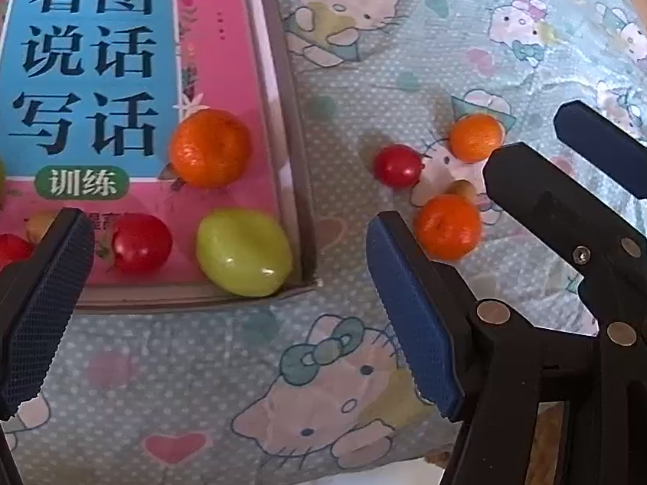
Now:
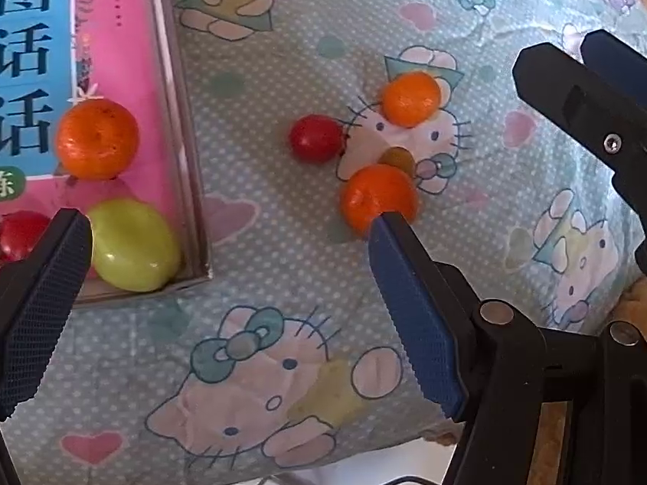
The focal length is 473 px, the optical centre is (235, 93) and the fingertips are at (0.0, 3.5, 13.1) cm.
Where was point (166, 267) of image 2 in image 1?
[284, 274]
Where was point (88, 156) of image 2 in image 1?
[208, 164]
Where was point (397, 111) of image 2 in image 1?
[465, 147]
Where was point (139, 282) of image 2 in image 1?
[254, 288]
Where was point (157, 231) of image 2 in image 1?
[278, 241]
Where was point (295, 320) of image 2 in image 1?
[374, 329]
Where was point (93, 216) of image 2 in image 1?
[212, 223]
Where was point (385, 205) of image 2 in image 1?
[457, 231]
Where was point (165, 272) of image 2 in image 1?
[282, 280]
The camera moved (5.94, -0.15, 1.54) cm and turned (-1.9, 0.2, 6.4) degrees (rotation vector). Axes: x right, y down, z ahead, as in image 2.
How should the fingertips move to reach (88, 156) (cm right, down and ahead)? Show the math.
Same point in image 1: (208, 164)
Lens distortion: small
Corrected for the turn = (208, 164) rotated by (1.9, -0.2, -6.4) degrees = (214, 151)
Shift in x = 214 - 88 = 126 px
Pixels from centre = 214 - 235 = -21 px
Depth = (focal length * move right - pixels from centre * move ahead) / shift = (473 * 5.94 - (-21) * 1.54) / 126 = (2809.62 - (-32.34)) / 126 = 2841.96 / 126 = 22.6 cm
Right of the camera ≈ -7.3 cm
Down from the camera ≈ 3.1 cm
From the fingertips = (right, down, depth) - fingertips = (-7.3, 3.1, 22.6) - (0.0, 3.5, 13.1) = (-7.3, -0.4, 9.5) cm
Between the fingers? no
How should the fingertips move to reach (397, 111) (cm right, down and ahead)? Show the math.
Same point in image 1: (465, 147)
Lens distortion: too large to triangulate
Estimated depth ≈ 29.0 cm
Right of the camera ≈ 10.3 cm
Down from the camera ≈ 1.1 cm
From the fingertips = (right, down, depth) - fingertips = (10.3, 1.1, 29.0) - (0.0, 3.5, 13.1) = (10.3, -2.4, 15.9) cm
Between the fingers? no
